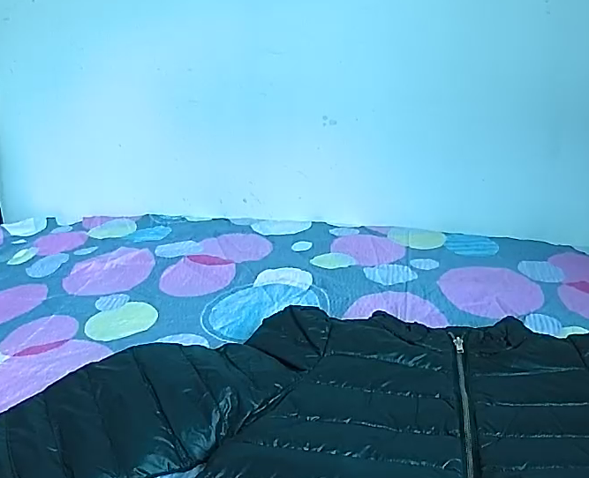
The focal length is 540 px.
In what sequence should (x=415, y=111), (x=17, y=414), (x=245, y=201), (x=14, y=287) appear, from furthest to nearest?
1. (x=245, y=201)
2. (x=415, y=111)
3. (x=14, y=287)
4. (x=17, y=414)

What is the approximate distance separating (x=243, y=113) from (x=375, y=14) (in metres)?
0.298

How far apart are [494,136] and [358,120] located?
23.8 centimetres

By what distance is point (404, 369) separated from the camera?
52.3cm

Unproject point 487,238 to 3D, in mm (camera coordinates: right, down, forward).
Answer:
(339, -10, 923)

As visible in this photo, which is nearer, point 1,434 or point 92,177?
point 1,434

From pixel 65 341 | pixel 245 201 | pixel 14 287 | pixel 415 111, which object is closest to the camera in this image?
pixel 65 341

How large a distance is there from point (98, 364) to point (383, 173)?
63.2 centimetres

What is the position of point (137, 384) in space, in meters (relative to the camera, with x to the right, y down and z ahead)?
(-0.146, 0.129, 0.474)

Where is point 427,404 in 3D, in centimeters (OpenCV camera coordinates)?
(12.3, 15.0, 47.3)

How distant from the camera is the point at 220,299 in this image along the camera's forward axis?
738 millimetres

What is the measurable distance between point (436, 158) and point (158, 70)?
0.544 m

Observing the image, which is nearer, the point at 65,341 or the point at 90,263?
the point at 65,341

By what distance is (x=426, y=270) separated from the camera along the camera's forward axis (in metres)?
0.802

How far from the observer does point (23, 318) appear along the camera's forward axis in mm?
716

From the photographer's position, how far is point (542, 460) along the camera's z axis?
38.6 centimetres

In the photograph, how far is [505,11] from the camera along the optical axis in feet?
2.717

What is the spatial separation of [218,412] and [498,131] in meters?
0.699

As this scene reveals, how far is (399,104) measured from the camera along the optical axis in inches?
36.36

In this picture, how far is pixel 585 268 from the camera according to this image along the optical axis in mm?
801

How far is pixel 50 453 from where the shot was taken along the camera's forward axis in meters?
0.414

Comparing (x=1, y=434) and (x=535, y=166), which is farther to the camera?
(x=535, y=166)

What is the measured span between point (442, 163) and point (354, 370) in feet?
1.762
